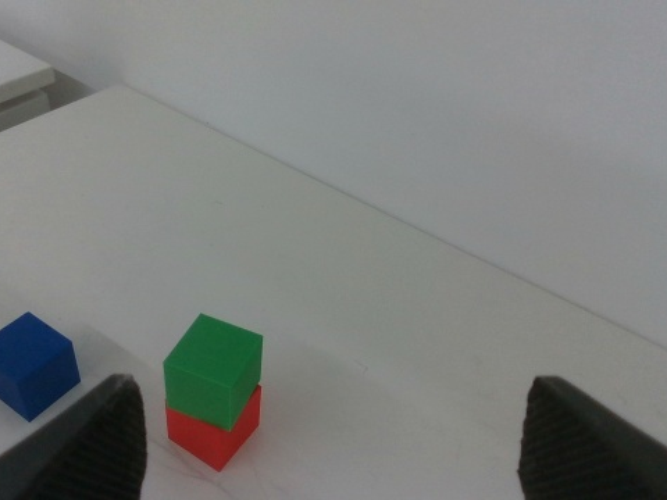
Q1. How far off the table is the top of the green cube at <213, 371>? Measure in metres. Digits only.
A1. 0.098

